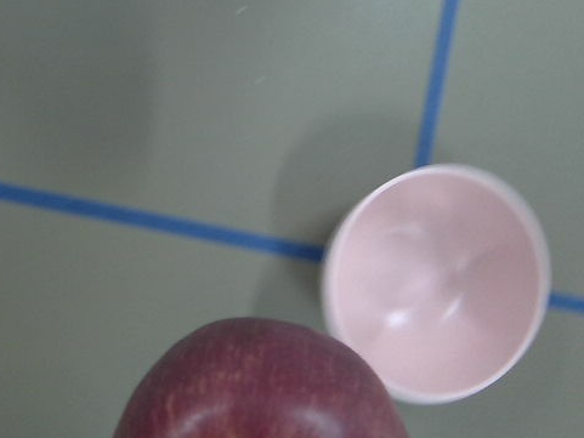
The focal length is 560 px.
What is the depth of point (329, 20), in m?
0.346
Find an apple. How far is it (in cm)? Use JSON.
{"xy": [304, 380], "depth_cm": 13.9}
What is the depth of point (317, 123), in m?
0.344
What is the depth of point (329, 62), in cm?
34.5
